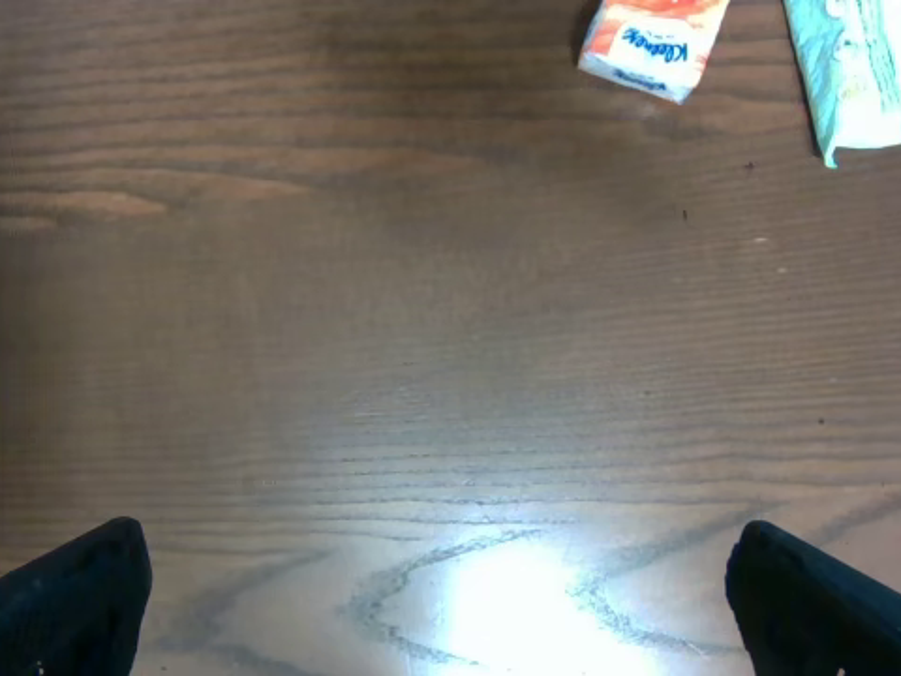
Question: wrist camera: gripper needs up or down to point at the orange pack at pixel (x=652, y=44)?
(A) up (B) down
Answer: (A)

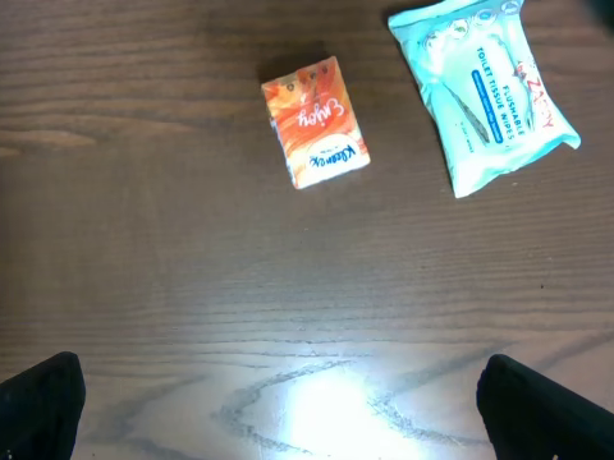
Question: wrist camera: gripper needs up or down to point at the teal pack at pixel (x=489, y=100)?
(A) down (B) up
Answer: (B)

